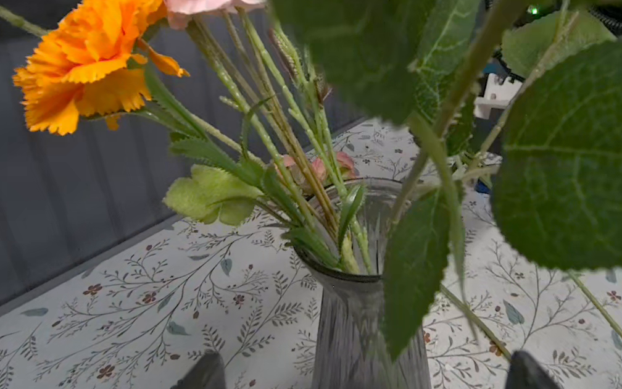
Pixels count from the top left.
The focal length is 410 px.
Is the spot at column 337, row 334 or is the spot at column 107, row 184 the farther one from the camera?
Answer: spot at column 107, row 184
How far back from the lens is the spot at column 272, row 172 in inches?
Answer: 9.1
Let me check the distance from the spot at column 265, row 262 to the spot at column 290, row 337. Measure in inches.
Answer: 4.8
If you measured from the camera, would the spot at column 47, row 50 or the spot at column 142, row 101 be closer?
Answer: spot at column 47, row 50
What's the camera depth reading for the spot at column 265, row 262 in inches?
Answer: 22.4
What's the as-the-crow-flies distance from the spot at column 272, row 172 to the spot at column 142, row 101 in inches?
Answer: 2.8
Work out how far the spot at column 290, row 337 is from the camera's viewpoint. Measure in inches.
Answer: 18.5
